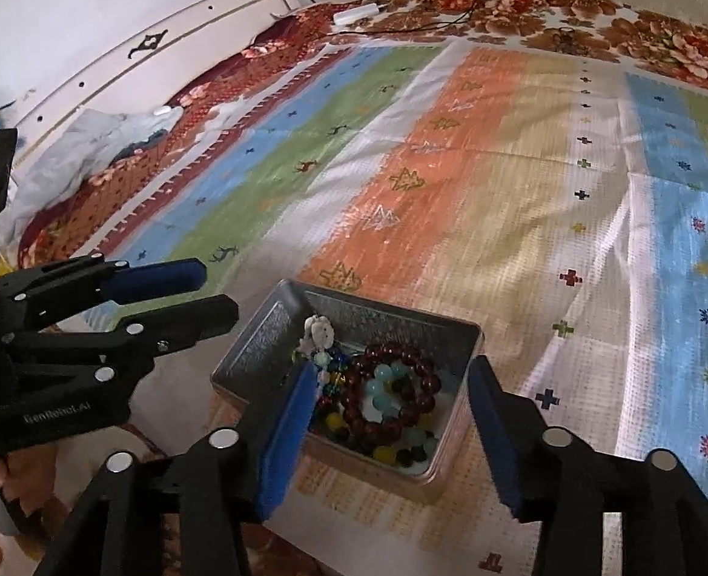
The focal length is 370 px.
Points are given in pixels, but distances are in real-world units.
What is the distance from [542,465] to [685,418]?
223mm

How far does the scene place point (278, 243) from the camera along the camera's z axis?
1.244ft

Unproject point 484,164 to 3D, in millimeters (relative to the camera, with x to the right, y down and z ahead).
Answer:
(147, -142, 391)

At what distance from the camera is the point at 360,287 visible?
1.065 ft

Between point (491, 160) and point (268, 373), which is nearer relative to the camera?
point (268, 373)

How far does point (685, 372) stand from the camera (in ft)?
0.627

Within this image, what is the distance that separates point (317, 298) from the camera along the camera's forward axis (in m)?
0.253

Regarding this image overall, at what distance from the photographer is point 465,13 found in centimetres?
77.0

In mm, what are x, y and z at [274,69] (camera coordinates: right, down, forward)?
(-213, -540, 804)

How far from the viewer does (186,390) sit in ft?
0.953

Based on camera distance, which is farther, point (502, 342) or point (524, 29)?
point (524, 29)

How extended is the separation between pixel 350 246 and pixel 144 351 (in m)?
0.255

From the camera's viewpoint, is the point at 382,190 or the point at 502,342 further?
the point at 382,190

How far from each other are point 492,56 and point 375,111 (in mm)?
309

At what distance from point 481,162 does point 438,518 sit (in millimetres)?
364

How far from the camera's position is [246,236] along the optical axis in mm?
400

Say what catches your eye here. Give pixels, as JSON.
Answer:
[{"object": "metal tin", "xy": [462, 402]}]

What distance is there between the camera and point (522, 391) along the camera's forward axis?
0.224 meters
